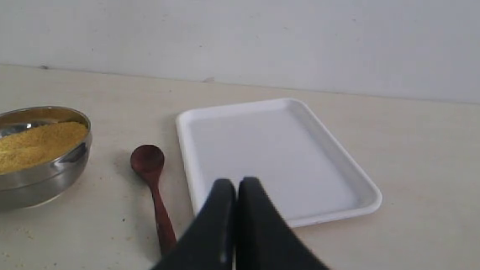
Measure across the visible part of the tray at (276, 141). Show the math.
True size ≈ 20.1 cm
Edges: (186, 174), (349, 155)
Size in the image = √((349 - 186)² + (174 - 155)²) = 164 px
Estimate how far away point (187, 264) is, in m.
0.074
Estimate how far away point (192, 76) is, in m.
0.745
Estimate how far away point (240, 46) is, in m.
0.697
